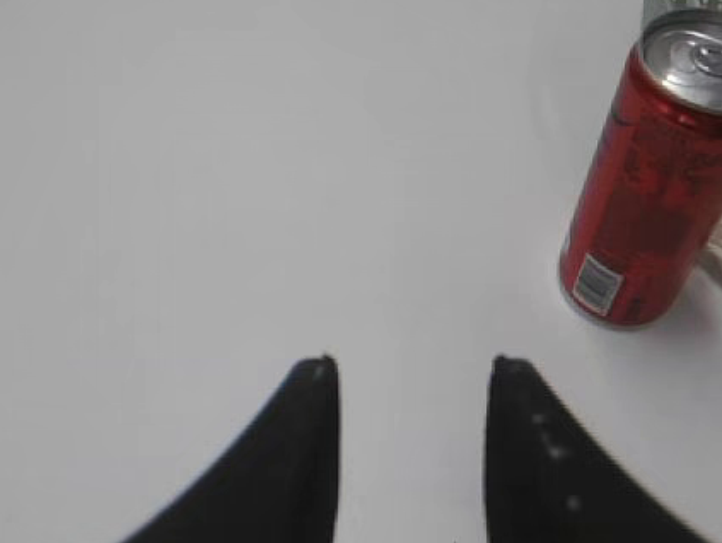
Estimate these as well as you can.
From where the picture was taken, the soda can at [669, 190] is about twenty-nine centimetres away.
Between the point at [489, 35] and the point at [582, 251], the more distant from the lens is the point at [489, 35].
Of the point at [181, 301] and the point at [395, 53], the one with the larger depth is the point at [395, 53].
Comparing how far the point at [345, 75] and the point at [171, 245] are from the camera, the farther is the point at [345, 75].
